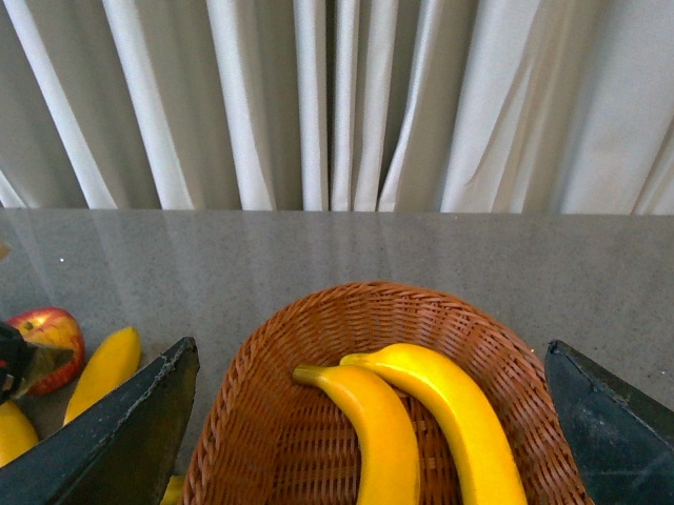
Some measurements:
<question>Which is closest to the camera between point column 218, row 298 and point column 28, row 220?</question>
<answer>Point column 218, row 298.</answer>
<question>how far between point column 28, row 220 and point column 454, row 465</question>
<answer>They're about 70.6 cm apart.</answer>
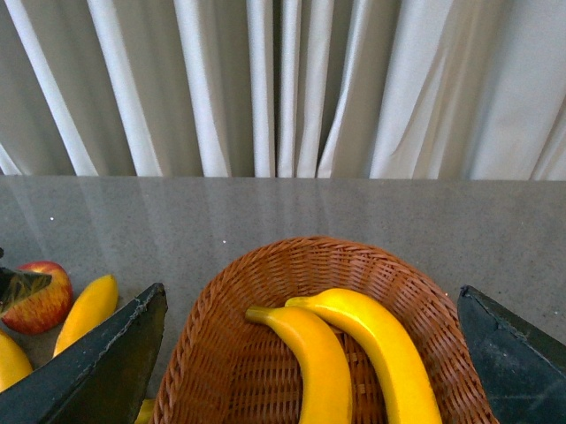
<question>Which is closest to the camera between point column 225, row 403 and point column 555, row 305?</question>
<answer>Point column 225, row 403.</answer>
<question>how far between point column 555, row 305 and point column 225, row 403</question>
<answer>They're about 38.0 cm apart.</answer>
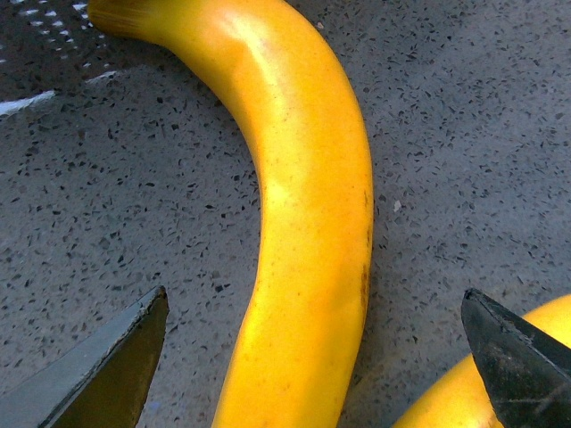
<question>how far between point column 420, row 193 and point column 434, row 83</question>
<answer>They're about 4.8 cm apart.</answer>
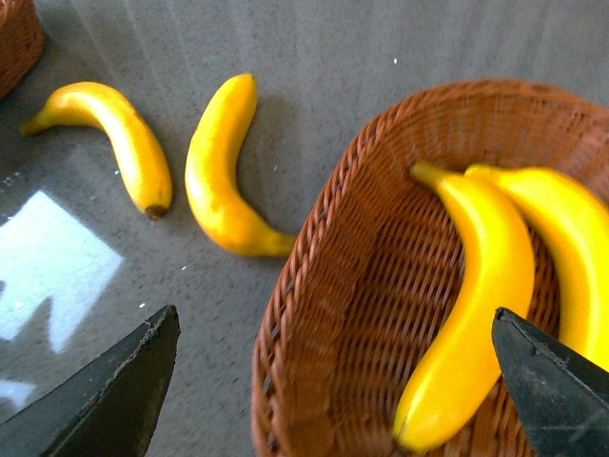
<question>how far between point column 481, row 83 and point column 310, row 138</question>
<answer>They're about 14.4 cm apart.</answer>
